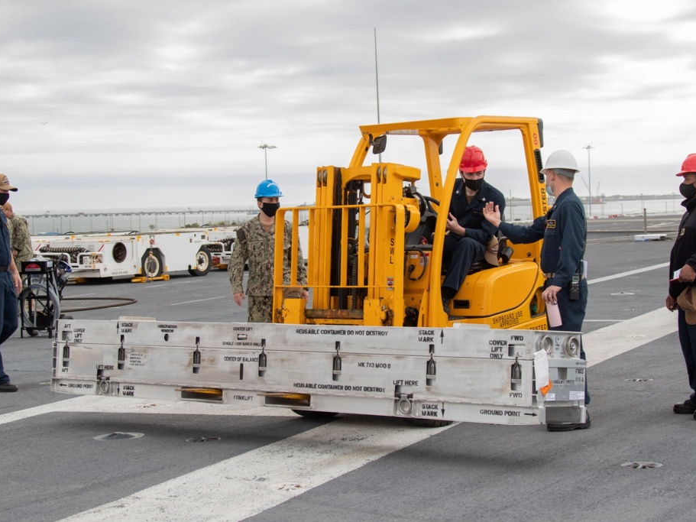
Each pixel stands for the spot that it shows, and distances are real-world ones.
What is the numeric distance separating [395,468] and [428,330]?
0.94m

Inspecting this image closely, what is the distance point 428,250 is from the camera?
7339 millimetres

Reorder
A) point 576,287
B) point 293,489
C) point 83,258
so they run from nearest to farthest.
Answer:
point 293,489, point 576,287, point 83,258

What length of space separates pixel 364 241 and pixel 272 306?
1398 mm

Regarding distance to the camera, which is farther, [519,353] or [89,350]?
[89,350]

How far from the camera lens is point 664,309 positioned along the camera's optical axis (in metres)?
13.9

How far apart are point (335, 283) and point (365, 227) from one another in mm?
571

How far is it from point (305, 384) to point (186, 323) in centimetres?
115

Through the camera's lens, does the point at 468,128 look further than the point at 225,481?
Yes

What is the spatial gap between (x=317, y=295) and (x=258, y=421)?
3.73 feet

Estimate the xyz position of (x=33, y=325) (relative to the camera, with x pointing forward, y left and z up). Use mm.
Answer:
(13631, 4680, -968)

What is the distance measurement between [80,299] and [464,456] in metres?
14.8

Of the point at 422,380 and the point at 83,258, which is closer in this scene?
the point at 422,380

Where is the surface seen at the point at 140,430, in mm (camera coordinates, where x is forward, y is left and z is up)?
(7268, 1651, -1348)

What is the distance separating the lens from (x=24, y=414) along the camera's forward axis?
26.0ft

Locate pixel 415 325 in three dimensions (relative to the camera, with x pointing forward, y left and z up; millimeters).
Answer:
(7288, -542, -512)

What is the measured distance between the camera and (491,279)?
25.0ft

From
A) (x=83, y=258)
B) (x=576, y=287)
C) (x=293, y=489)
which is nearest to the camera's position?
(x=293, y=489)

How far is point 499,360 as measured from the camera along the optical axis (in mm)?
5905

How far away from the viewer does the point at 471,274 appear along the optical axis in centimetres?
775

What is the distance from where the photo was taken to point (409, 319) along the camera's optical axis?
734 centimetres

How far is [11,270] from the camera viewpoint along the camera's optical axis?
9.20m

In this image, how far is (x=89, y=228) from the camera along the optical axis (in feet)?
198
